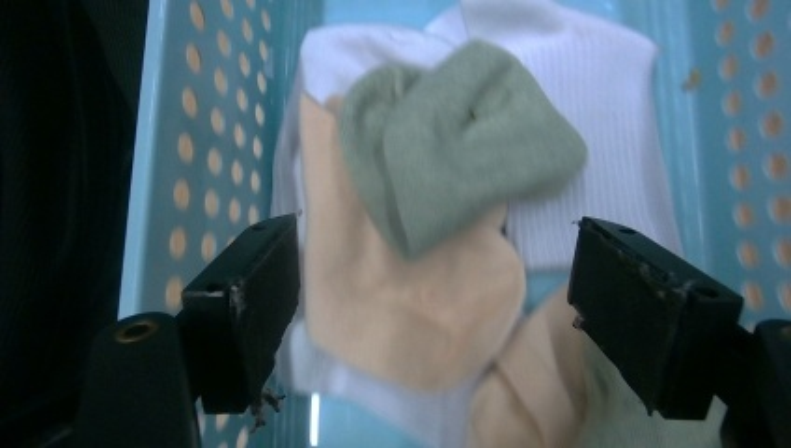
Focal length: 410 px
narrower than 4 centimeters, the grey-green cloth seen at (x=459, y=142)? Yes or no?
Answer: No
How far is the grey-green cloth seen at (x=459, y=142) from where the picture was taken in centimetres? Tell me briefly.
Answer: Looks like 15.1 centimeters.
